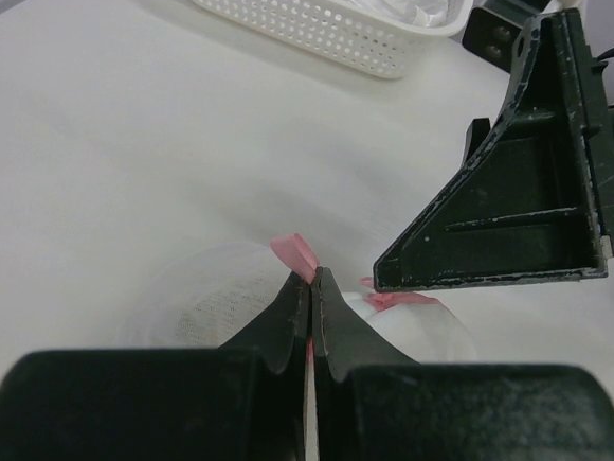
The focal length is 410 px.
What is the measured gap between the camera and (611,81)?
50.4 centimetres

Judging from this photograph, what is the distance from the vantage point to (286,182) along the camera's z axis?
0.389m

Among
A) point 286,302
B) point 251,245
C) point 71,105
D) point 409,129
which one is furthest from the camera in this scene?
point 409,129

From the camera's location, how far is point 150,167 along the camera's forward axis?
1.195 ft

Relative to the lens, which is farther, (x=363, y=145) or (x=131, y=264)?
(x=363, y=145)

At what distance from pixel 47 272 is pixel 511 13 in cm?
34.1

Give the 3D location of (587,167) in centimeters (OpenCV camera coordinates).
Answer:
(10.1, -2.3, 14.7)

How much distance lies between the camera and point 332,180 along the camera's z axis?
1.321 ft

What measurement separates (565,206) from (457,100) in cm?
39.6

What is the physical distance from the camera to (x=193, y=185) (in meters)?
0.365

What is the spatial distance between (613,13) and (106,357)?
0.689 m

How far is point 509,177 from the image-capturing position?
16.2cm

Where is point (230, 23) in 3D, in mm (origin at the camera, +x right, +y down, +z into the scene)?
(-90, -243, 481)

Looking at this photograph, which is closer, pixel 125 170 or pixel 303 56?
pixel 125 170

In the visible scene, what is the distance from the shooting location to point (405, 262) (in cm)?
17.0

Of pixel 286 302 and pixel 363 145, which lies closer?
pixel 286 302

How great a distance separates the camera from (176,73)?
42.5cm

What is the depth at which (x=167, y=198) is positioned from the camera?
35.3cm

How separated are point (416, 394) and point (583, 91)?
162mm

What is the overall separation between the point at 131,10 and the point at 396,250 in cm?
44.8

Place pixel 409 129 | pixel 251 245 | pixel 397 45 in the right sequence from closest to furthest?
pixel 251 245 → pixel 397 45 → pixel 409 129

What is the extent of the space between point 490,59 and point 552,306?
10.31 inches

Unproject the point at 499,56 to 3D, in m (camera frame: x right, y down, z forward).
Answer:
(0.109, -0.099, 0.232)
